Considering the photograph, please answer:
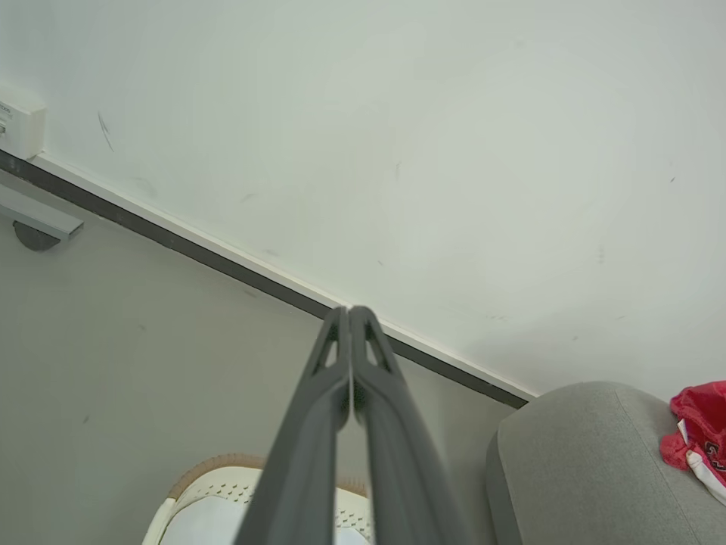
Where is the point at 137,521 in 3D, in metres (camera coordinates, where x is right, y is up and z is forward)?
(-0.265, -0.293, 0.397)

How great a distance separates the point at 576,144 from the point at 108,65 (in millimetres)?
745

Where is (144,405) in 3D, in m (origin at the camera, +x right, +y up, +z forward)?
(-0.309, -0.189, 0.495)

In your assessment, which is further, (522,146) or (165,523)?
(522,146)

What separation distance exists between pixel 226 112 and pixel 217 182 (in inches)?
4.90

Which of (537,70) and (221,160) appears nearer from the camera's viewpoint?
(537,70)

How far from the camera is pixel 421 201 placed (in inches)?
26.23

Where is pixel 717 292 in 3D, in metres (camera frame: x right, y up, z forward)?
(0.716, -0.040, 0.752)

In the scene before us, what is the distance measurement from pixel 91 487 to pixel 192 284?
0.381 m

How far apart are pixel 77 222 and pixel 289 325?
41.0 centimetres

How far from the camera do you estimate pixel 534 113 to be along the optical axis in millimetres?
581

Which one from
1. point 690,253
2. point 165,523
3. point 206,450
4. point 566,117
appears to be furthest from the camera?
point 690,253

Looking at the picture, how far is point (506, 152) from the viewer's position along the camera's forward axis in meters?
0.615

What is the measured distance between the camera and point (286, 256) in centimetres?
73.9

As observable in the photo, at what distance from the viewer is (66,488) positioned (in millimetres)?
381

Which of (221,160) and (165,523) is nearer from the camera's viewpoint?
(165,523)

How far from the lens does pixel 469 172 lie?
2.083 ft

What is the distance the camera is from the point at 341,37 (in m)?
0.531

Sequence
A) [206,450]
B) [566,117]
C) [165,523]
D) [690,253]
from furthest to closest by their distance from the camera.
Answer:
[690,253], [566,117], [206,450], [165,523]

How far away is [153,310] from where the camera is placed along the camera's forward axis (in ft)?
2.005

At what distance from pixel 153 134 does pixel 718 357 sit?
4.174 ft

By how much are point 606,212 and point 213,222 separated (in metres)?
0.715

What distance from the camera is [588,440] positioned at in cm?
53.8
